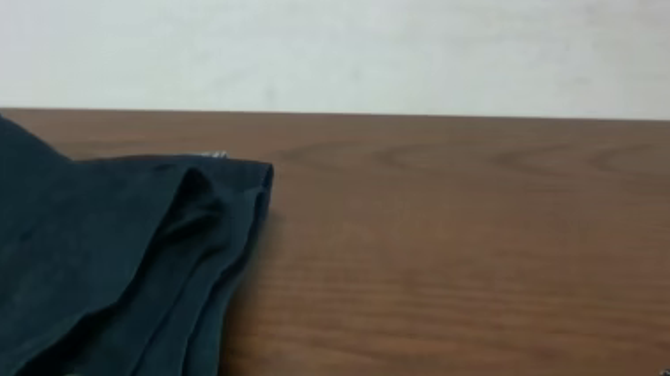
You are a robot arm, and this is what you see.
the spot at pixel [50, 157] distance from lens	35.2cm
the spot at pixel [372, 332] distance from viewpoint	34.0cm
the spot at pixel [596, 50] camera depth	57.1cm
the spot at pixel [407, 96] z-depth	59.7cm
depth to the spot at pixel [379, 240]	42.0cm
